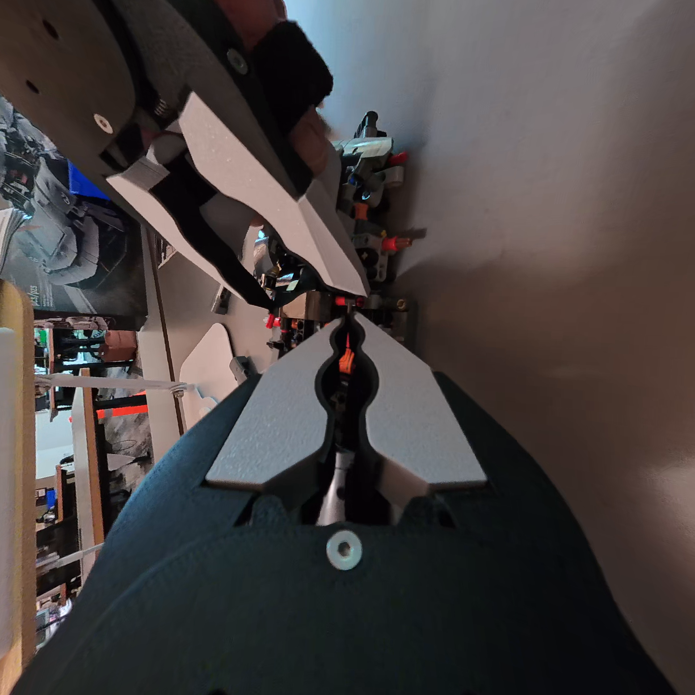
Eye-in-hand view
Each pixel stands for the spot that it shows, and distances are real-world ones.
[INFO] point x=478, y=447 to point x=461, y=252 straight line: 0.107 metres
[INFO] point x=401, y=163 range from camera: 0.167 metres
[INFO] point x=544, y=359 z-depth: 0.123 metres
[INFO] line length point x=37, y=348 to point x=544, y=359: 4.987 metres
